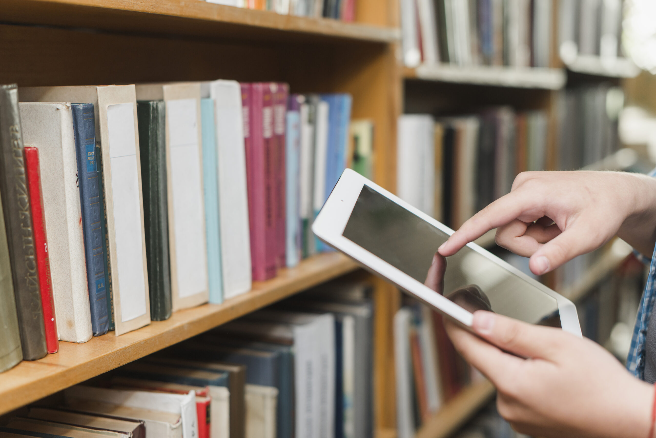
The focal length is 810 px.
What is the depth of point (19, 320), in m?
0.600
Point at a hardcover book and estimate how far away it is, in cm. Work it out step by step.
Location: (116, 193)
Edge pixels: (95, 87), (142, 325)
Size in pixels = sqrt((142 - 95)**2 + (325 - 87)**2) = 243 px
True size ~ 19.6 cm
Depth = focal length * true size / size in pixels = 810 * 19.6 / 243 = 65.3 cm
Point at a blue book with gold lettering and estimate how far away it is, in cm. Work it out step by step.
Location: (90, 214)
Edge pixels: (82, 103), (100, 334)
Size in pixels = sqrt((100 - 82)**2 + (334 - 103)**2) = 232 px
True size ~ 18.1 cm
Depth = focal length * true size / size in pixels = 810 * 18.1 / 232 = 63.2 cm
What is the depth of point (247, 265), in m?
0.786
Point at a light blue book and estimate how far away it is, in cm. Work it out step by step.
Location: (211, 201)
Edge pixels: (206, 98), (216, 303)
Size in pixels = sqrt((216 - 206)**2 + (303 - 98)**2) = 205 px
True size ~ 18.7 cm
Depth = focal length * true size / size in pixels = 810 * 18.7 / 205 = 73.9 cm
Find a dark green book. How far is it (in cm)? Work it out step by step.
Location: (156, 204)
Edge pixels: (150, 102), (160, 318)
Size in pixels = sqrt((160 - 150)**2 + (318 - 102)**2) = 216 px
True size ~ 18.3 cm
Depth = focal length * true size / size in pixels = 810 * 18.3 / 216 = 68.6 cm
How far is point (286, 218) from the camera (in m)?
0.853
